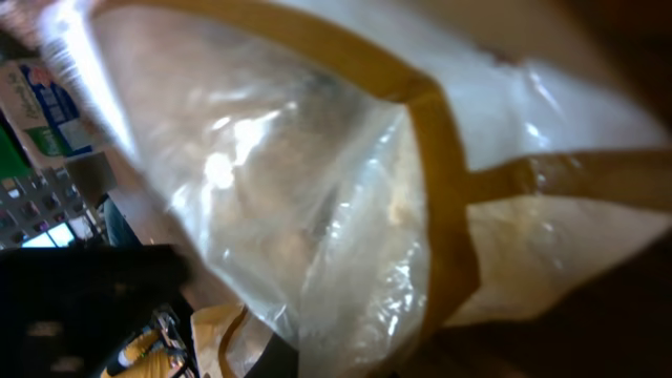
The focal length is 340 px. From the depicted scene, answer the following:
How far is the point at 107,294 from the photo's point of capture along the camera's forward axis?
0.161 metres

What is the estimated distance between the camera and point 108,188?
0.487m

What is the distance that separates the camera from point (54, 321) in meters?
0.150

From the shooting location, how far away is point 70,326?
15.4 cm

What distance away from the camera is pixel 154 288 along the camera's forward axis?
0.569ft

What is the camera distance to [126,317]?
0.164 m

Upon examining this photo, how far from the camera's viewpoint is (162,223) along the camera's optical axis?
0.331m

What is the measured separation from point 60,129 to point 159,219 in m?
0.161

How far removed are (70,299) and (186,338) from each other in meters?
0.332

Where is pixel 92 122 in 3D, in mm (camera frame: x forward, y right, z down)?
(201, -143, -39)

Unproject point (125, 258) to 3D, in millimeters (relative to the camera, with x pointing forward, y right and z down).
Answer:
(172, -105, 36)

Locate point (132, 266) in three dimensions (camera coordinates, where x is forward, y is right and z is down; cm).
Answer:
(17.1, -10.1, 4.0)

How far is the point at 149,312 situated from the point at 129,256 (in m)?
0.030

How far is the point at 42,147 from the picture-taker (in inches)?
7.46

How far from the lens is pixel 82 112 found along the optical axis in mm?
196
